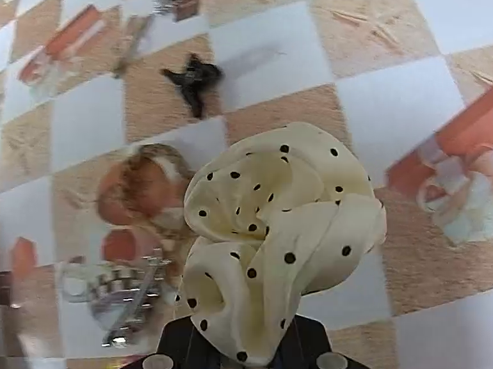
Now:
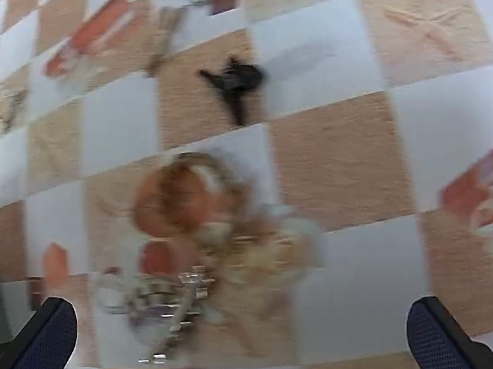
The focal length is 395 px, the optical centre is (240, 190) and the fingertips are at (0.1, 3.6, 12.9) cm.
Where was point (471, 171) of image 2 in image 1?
[416, 152]
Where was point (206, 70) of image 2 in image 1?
[168, 70]
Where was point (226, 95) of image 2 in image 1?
[184, 91]
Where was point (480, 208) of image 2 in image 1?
[426, 184]
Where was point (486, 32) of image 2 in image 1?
[427, 28]
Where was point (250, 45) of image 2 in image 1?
[209, 47]
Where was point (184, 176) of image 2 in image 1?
[146, 166]
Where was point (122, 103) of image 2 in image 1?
[90, 103]
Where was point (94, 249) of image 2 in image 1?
[60, 240]
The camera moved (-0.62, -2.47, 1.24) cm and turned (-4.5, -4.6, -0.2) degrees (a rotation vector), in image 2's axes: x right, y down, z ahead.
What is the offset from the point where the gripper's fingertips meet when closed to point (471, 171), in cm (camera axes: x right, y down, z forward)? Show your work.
Match in image 1: (416, 152)
Lens distortion: large, but it mostly cancels out here
Corrected for the turn = (416, 152) rotated by (4.5, 4.6, 0.2) degrees = (458, 119)
Parallax in y = 119 − 171 = -52 px
Pixels from centre = 119 − 190 = -71 px
Depth = (focal length × move down − pixels from centre × move ahead) / parallax = (395 × (-2.47) − (-71) × 1.24) / (-52) = (-975.65 − (-88.04)) / (-52) = -887.61 / (-52) = 17.1 cm
Right of the camera ≈ 11.4 cm
Down from the camera ≈ -0.9 cm
Offset = (right, down, depth) − fingertips = (11.4, -0.9, 17.1) − (0.1, 3.6, 12.9) = (11.3, -4.5, 4.2) cm
Would the fingertips close on that exact spot? no
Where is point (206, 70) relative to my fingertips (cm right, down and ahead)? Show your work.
Match in image 1: (168, 70)
Lens distortion: too large to triangulate
Depth by eye ≈ 21.9 cm
Right of the camera ≈ -2.0 cm
Down from the camera ≈ -6.9 cm
Offset = (right, down, depth) − fingertips = (-2.0, -6.9, 21.9) − (0.1, 3.6, 12.9) = (-2.1, -10.5, 9.0) cm
Would the fingertips close on that exact spot? no
